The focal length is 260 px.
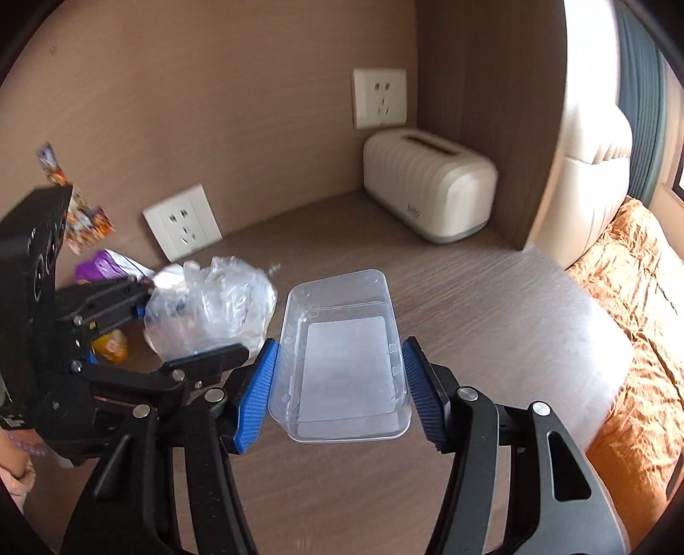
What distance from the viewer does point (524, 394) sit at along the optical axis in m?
0.159

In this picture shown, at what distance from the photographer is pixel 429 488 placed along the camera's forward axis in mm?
125

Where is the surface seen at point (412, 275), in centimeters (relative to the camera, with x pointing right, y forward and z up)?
(7.2, 25.9, 0.5)

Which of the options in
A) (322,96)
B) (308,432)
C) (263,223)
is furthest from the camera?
(263,223)

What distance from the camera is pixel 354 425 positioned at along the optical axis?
0.113 m

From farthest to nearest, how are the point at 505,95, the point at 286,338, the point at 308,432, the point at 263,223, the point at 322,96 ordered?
the point at 263,223, the point at 322,96, the point at 505,95, the point at 286,338, the point at 308,432

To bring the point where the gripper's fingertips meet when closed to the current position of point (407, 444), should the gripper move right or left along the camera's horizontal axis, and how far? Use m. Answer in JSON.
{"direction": "right", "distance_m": 0.045}

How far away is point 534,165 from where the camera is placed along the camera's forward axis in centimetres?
20.9

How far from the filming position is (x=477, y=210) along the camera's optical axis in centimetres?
26.5

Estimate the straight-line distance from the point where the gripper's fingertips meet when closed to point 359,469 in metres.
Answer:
0.091

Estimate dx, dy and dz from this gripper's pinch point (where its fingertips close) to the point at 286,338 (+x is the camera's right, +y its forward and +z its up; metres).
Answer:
(-0.029, 0.004, 0.006)

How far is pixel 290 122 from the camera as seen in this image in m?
0.278

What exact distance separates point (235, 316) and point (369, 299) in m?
0.072

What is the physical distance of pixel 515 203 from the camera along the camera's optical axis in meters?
0.256

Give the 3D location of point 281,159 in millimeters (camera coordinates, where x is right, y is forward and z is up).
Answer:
(-76, 307, 156)

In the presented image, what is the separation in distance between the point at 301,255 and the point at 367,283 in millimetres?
176

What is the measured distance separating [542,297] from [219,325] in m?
0.298

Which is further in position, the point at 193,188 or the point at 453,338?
the point at 193,188

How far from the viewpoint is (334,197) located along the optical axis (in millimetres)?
380

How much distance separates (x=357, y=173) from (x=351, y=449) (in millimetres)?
351

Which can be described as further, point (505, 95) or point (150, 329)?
point (505, 95)

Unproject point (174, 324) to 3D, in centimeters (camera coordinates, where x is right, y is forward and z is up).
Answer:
(-10.1, 13.5, -2.7)

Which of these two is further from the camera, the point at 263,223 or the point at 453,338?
the point at 263,223

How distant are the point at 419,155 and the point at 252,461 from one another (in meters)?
0.328

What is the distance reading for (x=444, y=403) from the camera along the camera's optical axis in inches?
2.80

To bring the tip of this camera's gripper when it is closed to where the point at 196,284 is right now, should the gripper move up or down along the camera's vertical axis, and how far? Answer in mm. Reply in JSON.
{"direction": "up", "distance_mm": 34}

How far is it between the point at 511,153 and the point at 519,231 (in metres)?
0.097
